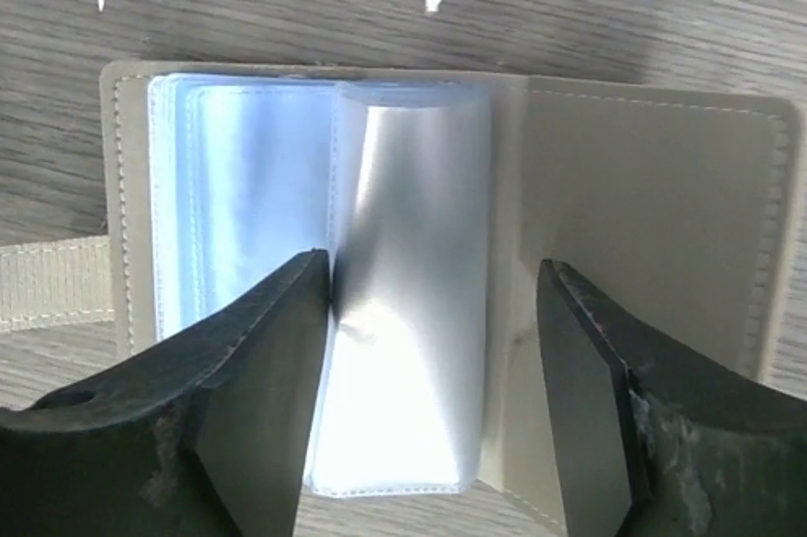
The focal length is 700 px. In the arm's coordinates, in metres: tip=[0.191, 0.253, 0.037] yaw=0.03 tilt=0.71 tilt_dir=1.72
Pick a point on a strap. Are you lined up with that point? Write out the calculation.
Strap: at (33, 284)
Where the gripper would land if it went straight down: (426, 276)
Offset right in the image ≈ -0.090 m
Offset up in the image ≈ -0.005 m
Image right, in the arm's axes = (cos(yaw), sin(yaw)) = (cos(0.03), sin(0.03)) = (1.000, 0.030)
Image up, in the arm's axes = (-sin(yaw), cos(yaw)) = (-0.030, 1.000)
Move = offset right × image right + offset up × image up = -0.090 × (1.000, 0.030) + (-0.005) × (-0.030, 1.000) = (-0.090, -0.008) m
Goal = tip + move = (0.191, 0.253) + (-0.090, -0.008) = (0.101, 0.245) m
Distance to move = √((-0.090)² + (-0.008)²) = 0.090 m
Lined up (within 0.02 m)? 0.090 ≥ 0.02, so no
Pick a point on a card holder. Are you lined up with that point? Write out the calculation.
Card holder: at (301, 166)
Where the gripper would land if it went straight down: (426, 276)
Offset right in the image ≈ -0.028 m
Offset up in the image ≈ 0.022 m
Image right, in the arm's axes = (cos(yaw), sin(yaw)) = (cos(0.03), sin(0.03)) = (1.000, 0.030)
Image up, in the arm's axes = (-sin(yaw), cos(yaw)) = (-0.030, 1.000)
Move = offset right × image right + offset up × image up = -0.028 × (1.000, 0.030) + 0.022 × (-0.030, 1.000) = (-0.029, 0.021) m
Goal = tip + move = (0.191, 0.253) + (-0.029, 0.021) = (0.162, 0.274) m
Distance to move = √((-0.029)² + 0.021²) = 0.036 m
Lined up (within 0.02 m)? 0.036 ≥ 0.02, so no
